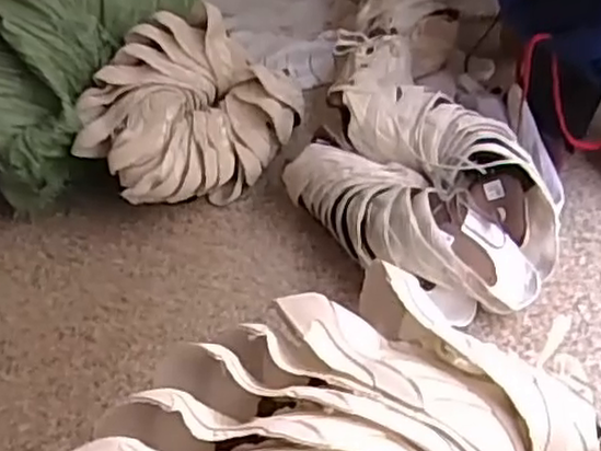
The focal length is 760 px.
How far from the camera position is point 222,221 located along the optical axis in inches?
51.45

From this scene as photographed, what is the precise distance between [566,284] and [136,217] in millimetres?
730

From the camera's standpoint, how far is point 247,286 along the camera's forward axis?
1167 mm

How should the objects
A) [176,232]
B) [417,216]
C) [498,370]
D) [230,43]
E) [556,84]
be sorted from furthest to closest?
[230,43] > [176,232] > [556,84] > [417,216] > [498,370]

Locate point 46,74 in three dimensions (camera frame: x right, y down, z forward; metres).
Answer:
(-0.416, -0.247, 1.249)

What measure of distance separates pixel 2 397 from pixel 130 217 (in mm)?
412

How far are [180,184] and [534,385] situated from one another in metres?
0.833

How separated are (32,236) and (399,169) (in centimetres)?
64.5

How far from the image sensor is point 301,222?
50.65 inches

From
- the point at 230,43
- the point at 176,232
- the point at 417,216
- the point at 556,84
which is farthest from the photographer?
the point at 230,43

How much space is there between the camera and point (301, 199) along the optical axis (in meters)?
1.226

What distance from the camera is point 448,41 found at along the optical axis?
1608 mm

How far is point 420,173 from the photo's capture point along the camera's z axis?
119.1cm

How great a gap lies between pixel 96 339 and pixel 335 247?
39.5 cm

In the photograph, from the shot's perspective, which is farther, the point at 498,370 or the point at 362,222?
the point at 362,222

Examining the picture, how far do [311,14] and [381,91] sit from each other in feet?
2.538

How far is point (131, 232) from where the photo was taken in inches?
51.66

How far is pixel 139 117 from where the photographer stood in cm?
126.8

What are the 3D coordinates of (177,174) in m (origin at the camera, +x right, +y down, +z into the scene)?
(-0.196, -0.081, 1.216)

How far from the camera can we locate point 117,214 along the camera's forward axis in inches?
53.34

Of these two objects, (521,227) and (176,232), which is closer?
(521,227)

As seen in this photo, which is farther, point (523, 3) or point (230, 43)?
point (230, 43)

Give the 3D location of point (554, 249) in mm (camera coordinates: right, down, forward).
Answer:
(374, 35, 1111)
